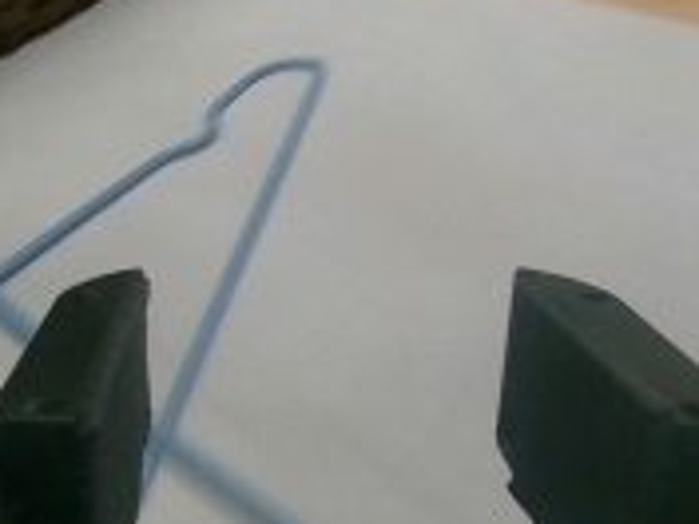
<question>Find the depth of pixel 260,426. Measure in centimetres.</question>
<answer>25.0 cm</answer>
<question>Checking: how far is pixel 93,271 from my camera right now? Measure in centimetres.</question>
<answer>29.9 cm</answer>
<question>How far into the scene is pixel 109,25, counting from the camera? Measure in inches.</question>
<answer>16.7 in</answer>
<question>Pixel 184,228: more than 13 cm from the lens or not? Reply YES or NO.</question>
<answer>YES</answer>
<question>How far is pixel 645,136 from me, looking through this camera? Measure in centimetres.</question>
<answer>34.5 cm</answer>
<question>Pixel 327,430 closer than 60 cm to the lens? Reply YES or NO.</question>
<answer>YES</answer>
